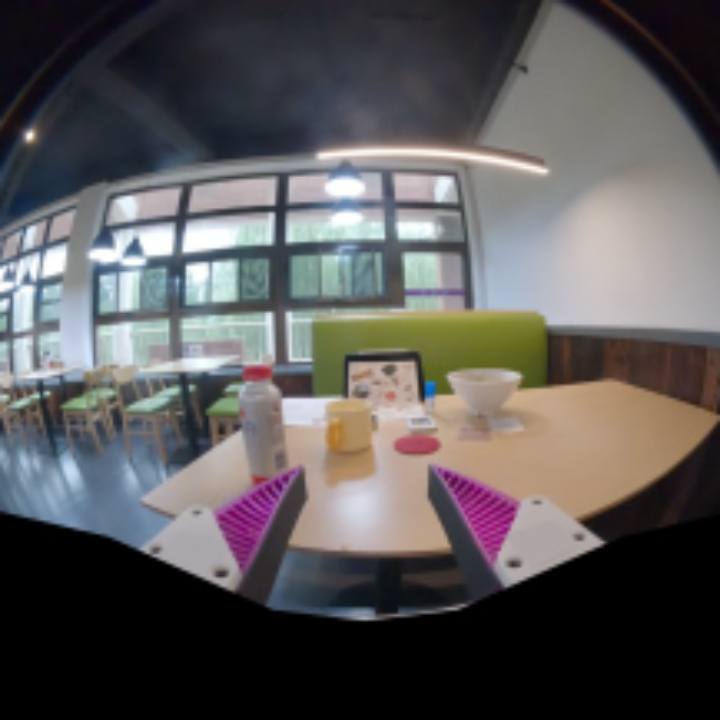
lens-to-surface at (240, 250) distance	3.03m.
distance camera to the surface at (363, 167)	3.03m.
direct distance the surface at (313, 214)–the green booth seat near (442, 343)	2.56m.
